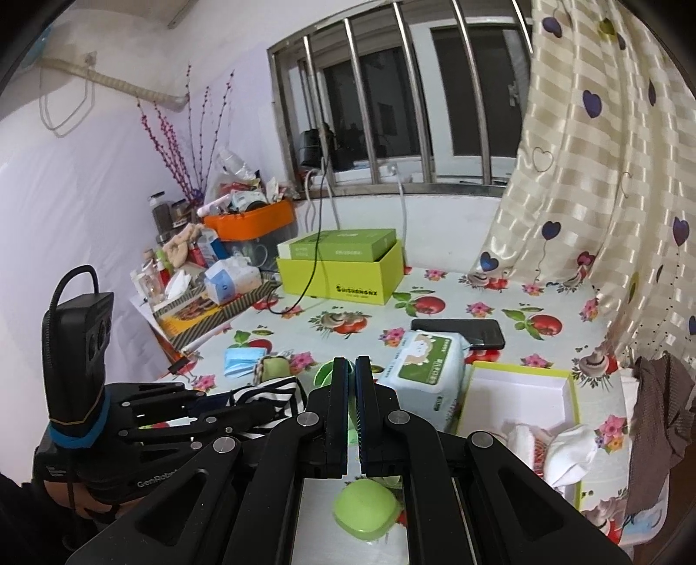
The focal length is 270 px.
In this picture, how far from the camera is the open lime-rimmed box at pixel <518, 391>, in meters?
approx. 0.295 meters
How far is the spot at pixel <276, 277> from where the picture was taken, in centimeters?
approx. 74.6 centimeters
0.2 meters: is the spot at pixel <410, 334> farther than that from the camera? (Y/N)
Y
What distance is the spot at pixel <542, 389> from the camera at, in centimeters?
approx. 28.4 centimeters
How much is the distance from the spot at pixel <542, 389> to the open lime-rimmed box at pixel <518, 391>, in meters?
approx. 0.040 meters
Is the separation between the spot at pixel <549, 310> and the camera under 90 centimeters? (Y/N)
Y
